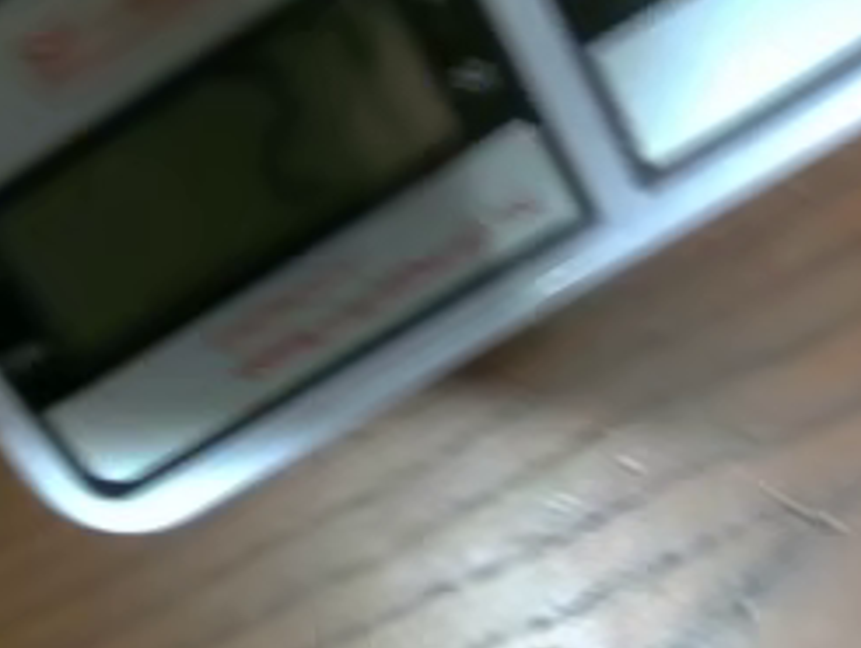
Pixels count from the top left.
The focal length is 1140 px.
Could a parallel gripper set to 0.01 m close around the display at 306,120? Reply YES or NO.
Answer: NO
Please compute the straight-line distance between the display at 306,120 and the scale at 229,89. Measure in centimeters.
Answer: 0.9 cm
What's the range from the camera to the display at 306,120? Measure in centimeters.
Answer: 12.3 cm
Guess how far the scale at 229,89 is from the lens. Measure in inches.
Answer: 4.8 in
